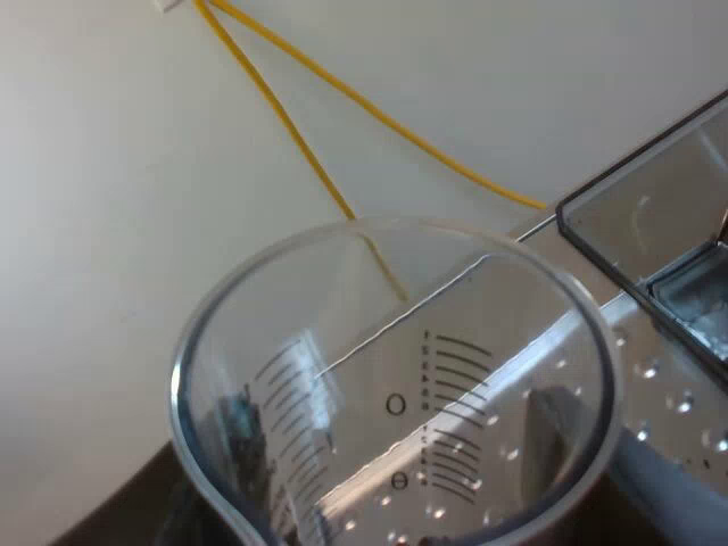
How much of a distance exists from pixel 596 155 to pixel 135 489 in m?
1.049

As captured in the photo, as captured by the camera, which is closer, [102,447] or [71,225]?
[71,225]

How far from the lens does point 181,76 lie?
2.696ft

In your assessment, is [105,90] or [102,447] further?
[102,447]

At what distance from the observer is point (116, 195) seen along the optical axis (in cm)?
88.0

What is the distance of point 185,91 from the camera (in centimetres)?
83.3

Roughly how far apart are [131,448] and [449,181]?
66.5cm

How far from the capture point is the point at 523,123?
0.976 m

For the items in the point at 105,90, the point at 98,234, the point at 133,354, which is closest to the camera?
the point at 105,90

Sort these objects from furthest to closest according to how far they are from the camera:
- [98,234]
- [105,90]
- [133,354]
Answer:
1. [133,354]
2. [98,234]
3. [105,90]

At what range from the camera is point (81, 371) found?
1.019 m

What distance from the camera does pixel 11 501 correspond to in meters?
1.128

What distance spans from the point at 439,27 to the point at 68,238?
21.50 inches

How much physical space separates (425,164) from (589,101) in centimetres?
25.1

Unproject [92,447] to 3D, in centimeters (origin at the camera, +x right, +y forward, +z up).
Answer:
(-44.7, 110.8, -25.1)

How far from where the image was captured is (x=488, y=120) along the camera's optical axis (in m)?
0.960

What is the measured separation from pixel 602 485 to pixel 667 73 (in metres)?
1.054

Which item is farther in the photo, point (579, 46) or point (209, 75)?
point (579, 46)

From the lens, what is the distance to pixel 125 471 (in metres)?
1.152

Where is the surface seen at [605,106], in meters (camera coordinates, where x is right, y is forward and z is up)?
(0.335, 1.002, 0.266)

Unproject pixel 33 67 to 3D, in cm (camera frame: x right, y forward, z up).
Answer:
(-37.5, 76.8, 24.6)

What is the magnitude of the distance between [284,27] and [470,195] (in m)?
0.365

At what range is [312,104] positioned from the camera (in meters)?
0.879
